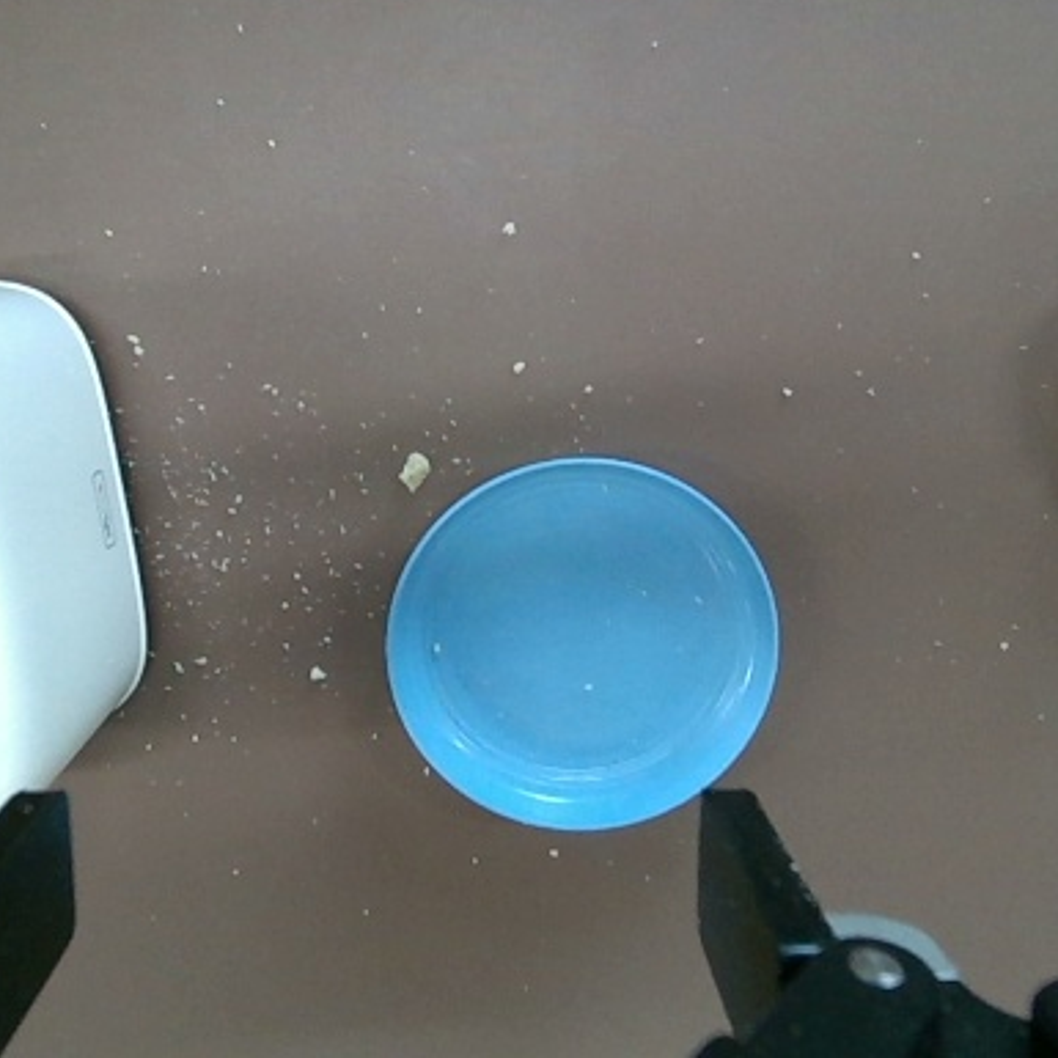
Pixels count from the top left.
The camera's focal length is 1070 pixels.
Question: the blue plate, width
1) 32.9 centimeters 2) 19.7 centimeters
Answer: 2)

Question: In this picture, how far from the camera is the blue plate?
1) 90.0 centimeters 2) 34.2 centimeters 3) 21.1 centimeters 4) 55.5 centimeters
Answer: 4)

